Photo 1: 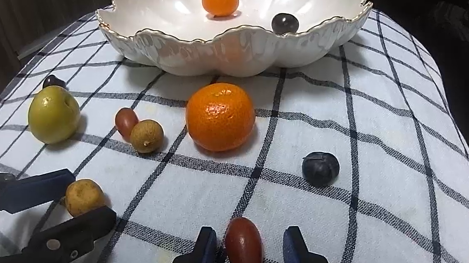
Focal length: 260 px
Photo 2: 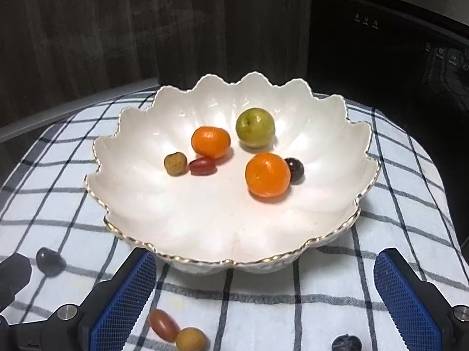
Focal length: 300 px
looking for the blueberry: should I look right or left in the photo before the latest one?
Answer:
Left.
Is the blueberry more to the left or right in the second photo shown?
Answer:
Right.
